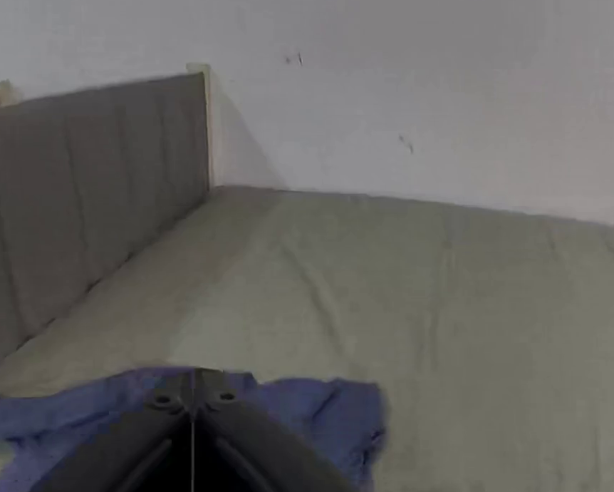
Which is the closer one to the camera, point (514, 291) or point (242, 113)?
point (514, 291)

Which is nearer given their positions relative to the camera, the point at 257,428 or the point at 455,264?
the point at 257,428

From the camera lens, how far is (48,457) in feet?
1.089

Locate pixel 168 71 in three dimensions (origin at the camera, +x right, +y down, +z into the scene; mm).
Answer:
(-407, -539, 1114)

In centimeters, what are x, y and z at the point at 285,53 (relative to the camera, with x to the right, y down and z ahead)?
(-3.8, -53.6, 106.2)

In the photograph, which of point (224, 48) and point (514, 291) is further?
point (224, 48)

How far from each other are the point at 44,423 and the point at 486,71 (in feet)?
4.025

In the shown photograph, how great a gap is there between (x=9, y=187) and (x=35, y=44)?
1102 mm

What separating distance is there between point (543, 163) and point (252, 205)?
2.852 feet

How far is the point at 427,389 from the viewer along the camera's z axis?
512 mm

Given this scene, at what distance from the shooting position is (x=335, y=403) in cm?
47.9

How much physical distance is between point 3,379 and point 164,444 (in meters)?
0.524

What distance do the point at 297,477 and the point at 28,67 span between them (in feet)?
5.348

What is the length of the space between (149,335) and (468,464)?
462 millimetres

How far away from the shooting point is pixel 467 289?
75.0 cm

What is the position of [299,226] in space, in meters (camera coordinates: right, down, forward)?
(-0.017, -0.046, 0.973)

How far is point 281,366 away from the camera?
21.11 inches

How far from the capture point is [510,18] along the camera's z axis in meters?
0.936

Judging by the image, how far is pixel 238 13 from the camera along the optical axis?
102.2 cm

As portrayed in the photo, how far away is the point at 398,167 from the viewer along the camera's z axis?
3.811 ft

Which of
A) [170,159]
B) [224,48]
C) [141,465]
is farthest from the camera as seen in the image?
[224,48]

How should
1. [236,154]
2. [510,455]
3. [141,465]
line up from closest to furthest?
[141,465] → [510,455] → [236,154]

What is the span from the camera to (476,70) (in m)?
1.014
